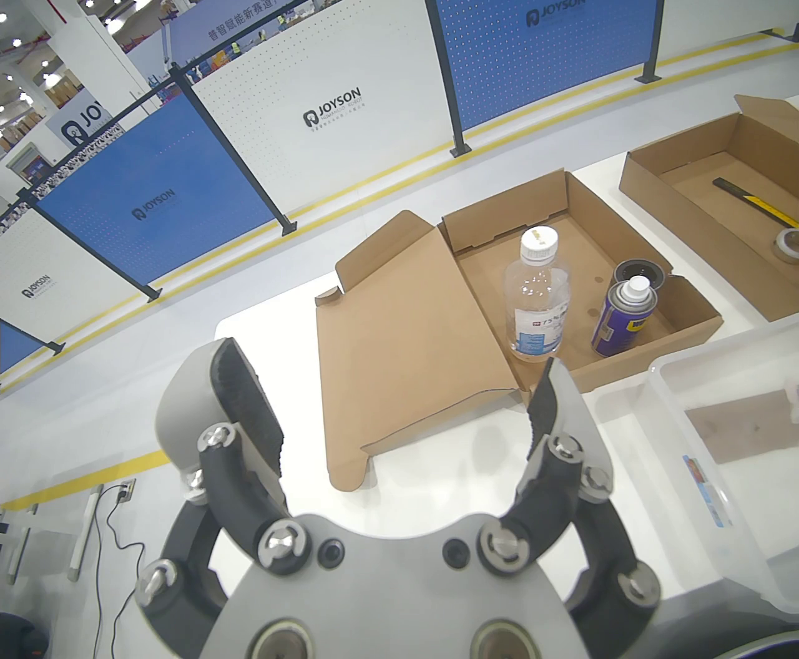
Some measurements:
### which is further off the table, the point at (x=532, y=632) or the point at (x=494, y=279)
The point at (x=532, y=632) is higher.

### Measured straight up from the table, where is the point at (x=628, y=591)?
Its height is 29.4 cm.

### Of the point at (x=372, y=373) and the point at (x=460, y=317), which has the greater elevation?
The point at (x=460, y=317) is higher.

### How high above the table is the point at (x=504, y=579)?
Its height is 31.1 cm.

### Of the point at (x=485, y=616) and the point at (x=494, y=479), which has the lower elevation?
The point at (x=494, y=479) is lower.

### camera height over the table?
It's 38.4 cm up.

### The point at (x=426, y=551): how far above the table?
It's 31.4 cm up.

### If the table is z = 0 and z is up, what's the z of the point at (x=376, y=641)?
It's 32.2 cm up.

